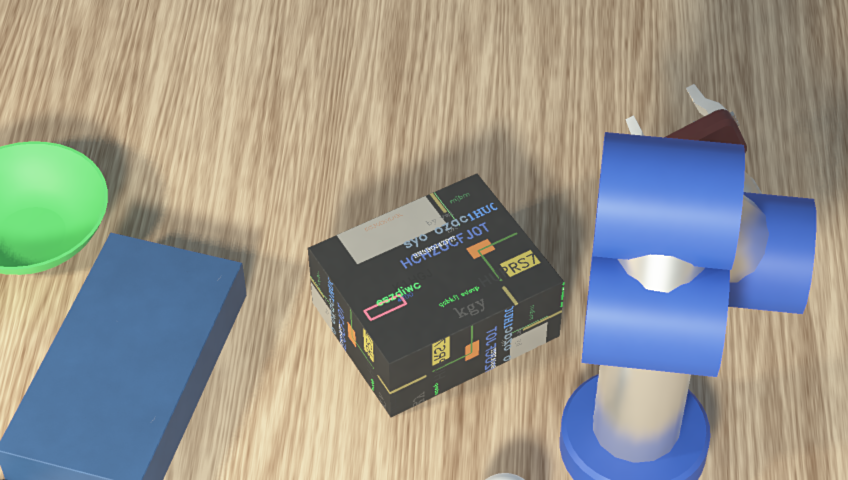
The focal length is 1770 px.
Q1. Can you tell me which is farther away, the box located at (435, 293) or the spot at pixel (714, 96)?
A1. The spot at pixel (714, 96).

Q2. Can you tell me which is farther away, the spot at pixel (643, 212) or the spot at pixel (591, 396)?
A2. The spot at pixel (591, 396).

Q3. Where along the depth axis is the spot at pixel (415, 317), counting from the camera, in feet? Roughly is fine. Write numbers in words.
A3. Five feet.

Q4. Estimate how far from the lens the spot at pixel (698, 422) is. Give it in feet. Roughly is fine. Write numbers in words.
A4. Five feet.

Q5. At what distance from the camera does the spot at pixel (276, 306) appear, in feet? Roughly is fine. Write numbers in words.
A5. Five feet.

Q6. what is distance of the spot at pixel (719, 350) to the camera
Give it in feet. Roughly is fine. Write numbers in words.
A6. Four feet.

